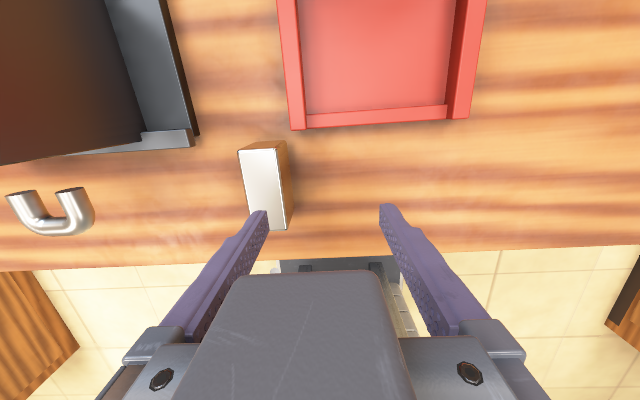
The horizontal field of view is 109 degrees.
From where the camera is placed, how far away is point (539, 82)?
24.1cm

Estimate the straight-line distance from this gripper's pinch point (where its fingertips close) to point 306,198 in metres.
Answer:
0.13

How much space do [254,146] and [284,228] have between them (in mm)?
89

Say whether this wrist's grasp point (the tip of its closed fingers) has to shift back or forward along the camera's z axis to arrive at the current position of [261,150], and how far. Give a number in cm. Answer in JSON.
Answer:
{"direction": "forward", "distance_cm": 4.7}

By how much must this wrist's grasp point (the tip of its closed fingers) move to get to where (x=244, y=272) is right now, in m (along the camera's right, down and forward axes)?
(-0.041, 0.025, -0.050)

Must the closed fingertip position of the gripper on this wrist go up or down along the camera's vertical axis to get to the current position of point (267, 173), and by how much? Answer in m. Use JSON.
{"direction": "up", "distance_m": 0.038}

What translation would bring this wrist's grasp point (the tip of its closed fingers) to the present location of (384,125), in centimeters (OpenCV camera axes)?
(7.1, -9.7, 9.3)

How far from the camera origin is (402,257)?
0.370 feet

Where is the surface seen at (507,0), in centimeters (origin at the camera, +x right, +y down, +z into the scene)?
(17.7, -18.9, 21.7)

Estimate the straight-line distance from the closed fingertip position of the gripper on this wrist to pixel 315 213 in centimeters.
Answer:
13.6

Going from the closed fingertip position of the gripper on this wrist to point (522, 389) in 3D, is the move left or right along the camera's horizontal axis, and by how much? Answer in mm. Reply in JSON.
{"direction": "right", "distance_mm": 45}

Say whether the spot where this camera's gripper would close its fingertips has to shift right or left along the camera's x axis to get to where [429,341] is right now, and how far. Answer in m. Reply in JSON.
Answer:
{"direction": "right", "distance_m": 0.024}

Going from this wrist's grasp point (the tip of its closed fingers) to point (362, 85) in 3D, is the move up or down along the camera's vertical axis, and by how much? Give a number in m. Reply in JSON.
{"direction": "up", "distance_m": 0.132}

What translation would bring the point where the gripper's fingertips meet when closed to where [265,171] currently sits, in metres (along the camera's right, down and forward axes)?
(-0.055, -0.040, 0.054)

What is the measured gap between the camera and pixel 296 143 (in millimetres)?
271

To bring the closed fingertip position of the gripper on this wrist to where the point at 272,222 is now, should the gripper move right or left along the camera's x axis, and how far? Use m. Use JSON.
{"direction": "left", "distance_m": 0.052}

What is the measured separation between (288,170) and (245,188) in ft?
0.19

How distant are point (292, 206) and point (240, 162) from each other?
8.7cm

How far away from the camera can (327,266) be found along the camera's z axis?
39.12 inches

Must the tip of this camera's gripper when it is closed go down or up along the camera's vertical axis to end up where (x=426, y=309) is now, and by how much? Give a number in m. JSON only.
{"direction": "down", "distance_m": 0.029}
